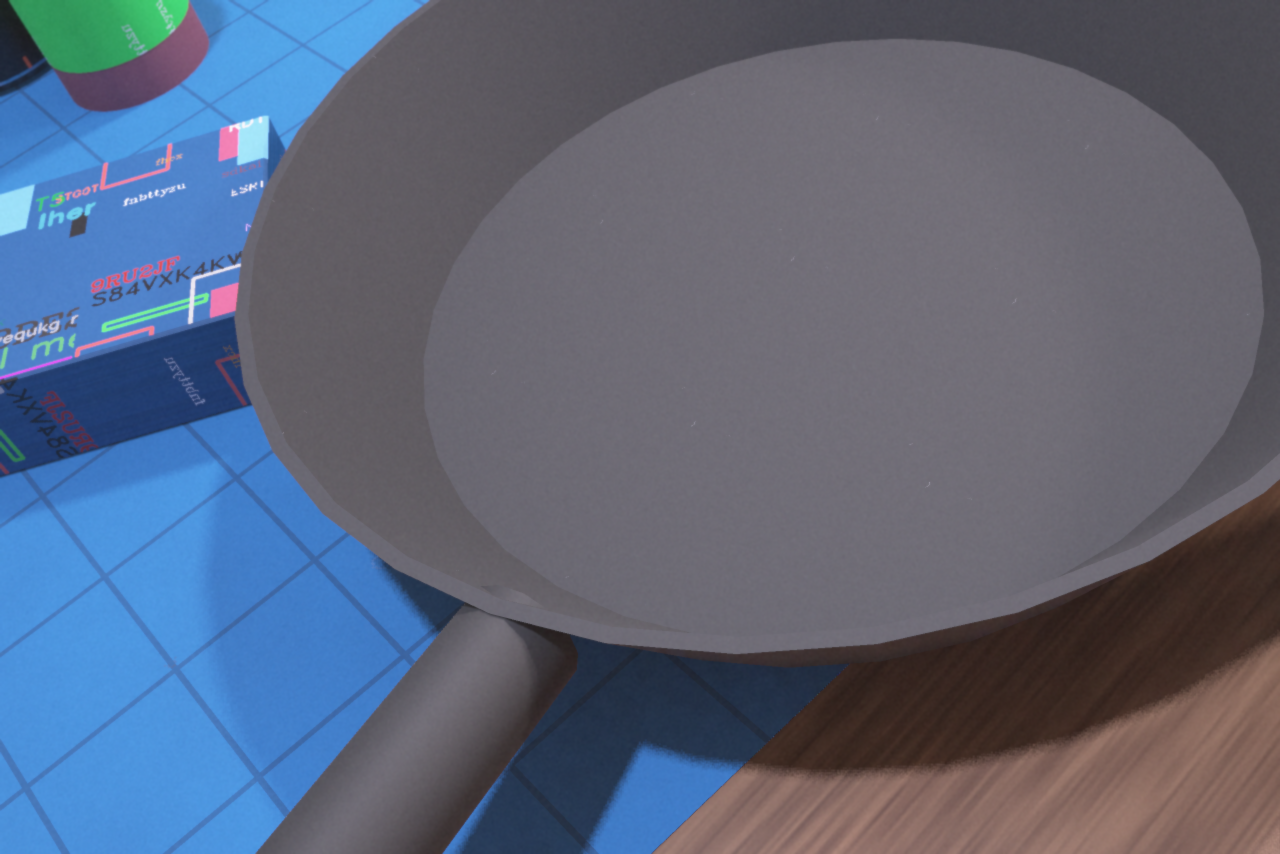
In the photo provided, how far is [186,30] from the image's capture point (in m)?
0.44

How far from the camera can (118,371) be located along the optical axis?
0.32m

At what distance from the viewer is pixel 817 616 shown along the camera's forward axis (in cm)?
25.9

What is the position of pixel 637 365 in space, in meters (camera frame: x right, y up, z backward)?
(-0.001, 0.014, -0.311)

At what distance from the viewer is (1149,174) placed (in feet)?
1.03

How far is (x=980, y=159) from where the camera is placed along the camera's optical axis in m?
0.33

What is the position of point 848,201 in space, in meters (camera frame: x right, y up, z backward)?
(0.050, 0.054, -0.331)

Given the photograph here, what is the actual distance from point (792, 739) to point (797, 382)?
8.2cm

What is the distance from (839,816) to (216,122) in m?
0.29

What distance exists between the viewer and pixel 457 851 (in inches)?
9.78

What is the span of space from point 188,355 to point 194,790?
103 mm

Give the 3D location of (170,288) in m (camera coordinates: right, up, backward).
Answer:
(-0.110, 0.032, -0.326)

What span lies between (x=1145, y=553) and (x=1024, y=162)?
14.6 centimetres

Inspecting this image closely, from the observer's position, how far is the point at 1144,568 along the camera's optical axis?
0.26 meters

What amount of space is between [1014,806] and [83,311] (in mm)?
234

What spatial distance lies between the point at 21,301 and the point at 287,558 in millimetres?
99

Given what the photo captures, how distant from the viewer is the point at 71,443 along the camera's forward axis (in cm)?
33.5

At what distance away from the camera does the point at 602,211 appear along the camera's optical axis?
1.144ft

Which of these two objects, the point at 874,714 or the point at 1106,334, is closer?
the point at 874,714

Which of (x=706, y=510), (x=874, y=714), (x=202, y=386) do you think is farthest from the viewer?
(x=202, y=386)

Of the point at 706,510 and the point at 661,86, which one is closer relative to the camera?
the point at 706,510

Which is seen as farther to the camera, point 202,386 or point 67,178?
point 67,178

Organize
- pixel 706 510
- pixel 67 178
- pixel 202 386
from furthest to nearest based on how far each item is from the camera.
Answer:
pixel 67 178 > pixel 202 386 > pixel 706 510
